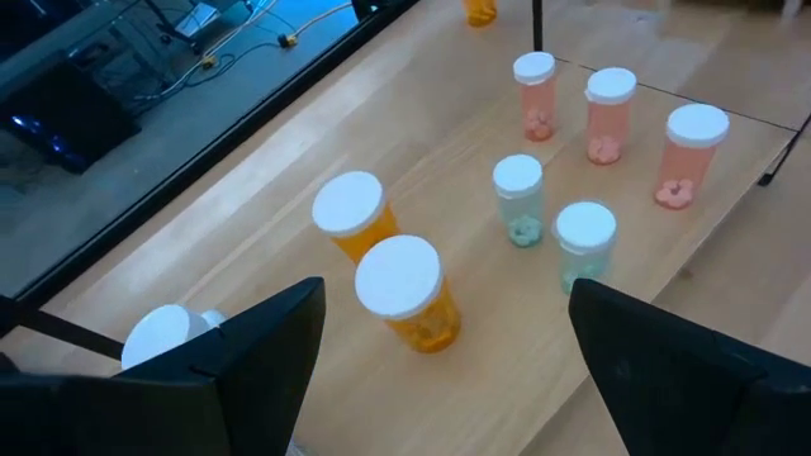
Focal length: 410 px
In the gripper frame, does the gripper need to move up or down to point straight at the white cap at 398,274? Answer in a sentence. To aim directly at the white cap at 398,274, the end effector must shift, in its own frame, down.
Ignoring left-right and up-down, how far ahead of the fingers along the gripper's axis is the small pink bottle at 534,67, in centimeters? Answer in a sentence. Ignoring sideways offset, the small pink bottle at 534,67 is ahead of the fingertips along the gripper's axis by 19.3 centimeters.
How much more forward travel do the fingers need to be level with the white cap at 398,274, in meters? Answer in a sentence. The forward offset of the white cap at 398,274 from the gripper's fingertips along the approach axis is 0.086 meters.
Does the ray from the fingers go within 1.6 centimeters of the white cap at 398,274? no
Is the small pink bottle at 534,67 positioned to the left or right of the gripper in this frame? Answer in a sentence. Relative to the gripper, the small pink bottle at 534,67 is on the right.
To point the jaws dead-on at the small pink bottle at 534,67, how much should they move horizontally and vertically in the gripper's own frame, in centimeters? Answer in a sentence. To center the small pink bottle at 534,67 on the tool axis, the gripper moves 7.1 centimeters right and 6.6 centimeters up.
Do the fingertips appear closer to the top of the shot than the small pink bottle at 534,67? No.
